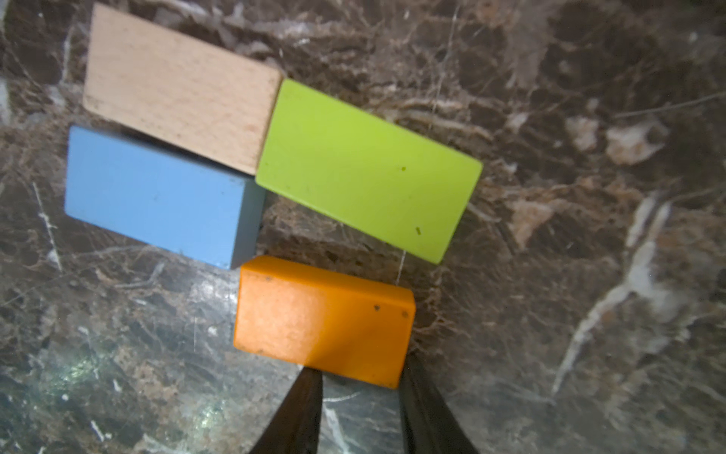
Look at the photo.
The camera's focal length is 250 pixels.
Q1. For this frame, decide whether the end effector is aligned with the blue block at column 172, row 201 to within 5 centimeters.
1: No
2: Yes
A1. 1

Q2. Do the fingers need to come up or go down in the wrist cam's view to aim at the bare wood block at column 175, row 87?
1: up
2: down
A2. 1

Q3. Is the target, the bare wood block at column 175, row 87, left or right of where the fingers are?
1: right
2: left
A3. 2

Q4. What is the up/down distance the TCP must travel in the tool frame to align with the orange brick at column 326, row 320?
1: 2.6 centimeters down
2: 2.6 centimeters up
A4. 2

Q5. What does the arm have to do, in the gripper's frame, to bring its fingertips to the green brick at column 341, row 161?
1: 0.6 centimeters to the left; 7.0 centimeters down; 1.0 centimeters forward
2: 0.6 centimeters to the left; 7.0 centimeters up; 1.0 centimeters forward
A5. 2

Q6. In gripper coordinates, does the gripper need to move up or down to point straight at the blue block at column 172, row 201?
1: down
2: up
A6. 2

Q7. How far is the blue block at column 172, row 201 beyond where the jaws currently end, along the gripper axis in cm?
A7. 1.2 centimeters

